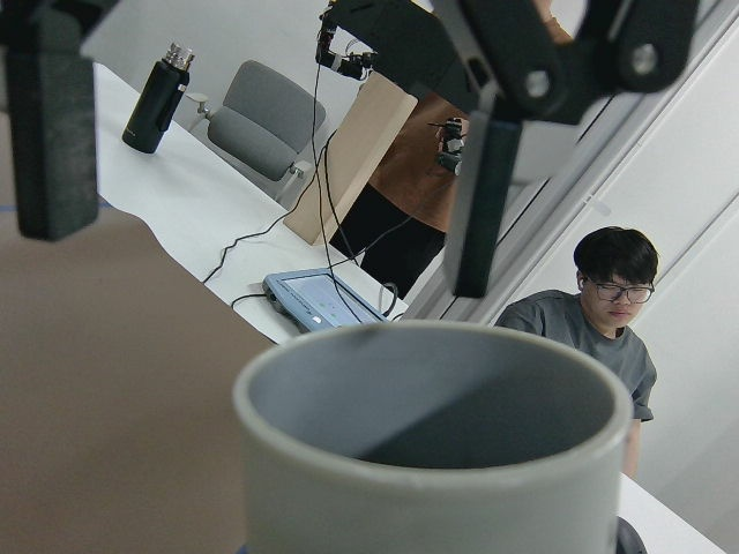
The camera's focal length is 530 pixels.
Q: Could you check which is nearer to the camera, pixel (401, 529) or pixel (196, 476)? Return JSON.
A: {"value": "pixel (401, 529)"}
Q: How far apart are pixel (607, 268) and pixel (644, 521) in real space, point to point in centimeters? Return JSON.
A: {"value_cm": 61}
Q: i need the depth for pixel (644, 521)
Give it in centimeters. Return JSON.
A: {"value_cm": 101}
Q: Of the two, pixel (607, 268) and pixel (77, 35), which is closest to the camera? Return JSON.
A: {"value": "pixel (77, 35)"}
